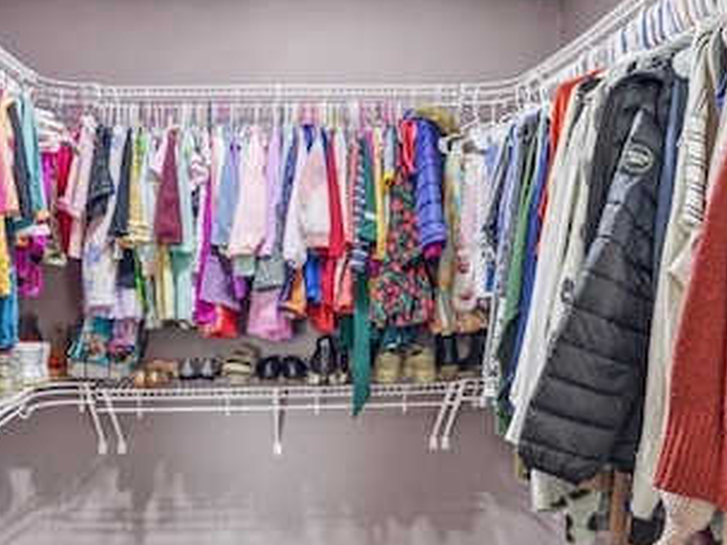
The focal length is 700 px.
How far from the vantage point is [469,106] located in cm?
294

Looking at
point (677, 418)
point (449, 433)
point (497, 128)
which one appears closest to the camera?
point (677, 418)

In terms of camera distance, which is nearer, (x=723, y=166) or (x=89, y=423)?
(x=723, y=166)

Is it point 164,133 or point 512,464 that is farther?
point 512,464

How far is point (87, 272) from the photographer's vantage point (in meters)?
2.34

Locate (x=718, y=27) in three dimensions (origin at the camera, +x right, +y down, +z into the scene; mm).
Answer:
(558, -390, 1194)

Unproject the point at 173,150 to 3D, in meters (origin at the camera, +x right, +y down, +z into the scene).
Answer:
(-0.67, -0.42, 2.39)

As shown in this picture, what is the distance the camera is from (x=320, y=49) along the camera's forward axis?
2.86m

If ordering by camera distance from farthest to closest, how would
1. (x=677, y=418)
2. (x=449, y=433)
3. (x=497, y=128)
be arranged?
(x=449, y=433) → (x=497, y=128) → (x=677, y=418)

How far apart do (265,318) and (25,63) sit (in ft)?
4.76

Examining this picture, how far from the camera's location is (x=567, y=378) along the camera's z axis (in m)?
1.20

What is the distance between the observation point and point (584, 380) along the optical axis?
1.19 metres

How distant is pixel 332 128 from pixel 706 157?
1607mm

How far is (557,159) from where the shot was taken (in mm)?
1597

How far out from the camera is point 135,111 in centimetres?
273

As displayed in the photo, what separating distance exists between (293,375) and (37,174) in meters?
1.21

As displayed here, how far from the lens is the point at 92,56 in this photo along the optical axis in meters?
2.75

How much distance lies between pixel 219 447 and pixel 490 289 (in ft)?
4.21

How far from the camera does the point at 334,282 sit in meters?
2.46

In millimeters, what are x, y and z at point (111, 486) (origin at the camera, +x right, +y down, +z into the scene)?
(-1016, 857, 2723)

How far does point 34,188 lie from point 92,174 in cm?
42

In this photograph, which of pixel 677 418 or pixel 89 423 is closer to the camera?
pixel 677 418

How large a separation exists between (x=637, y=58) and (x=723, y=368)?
0.67 meters
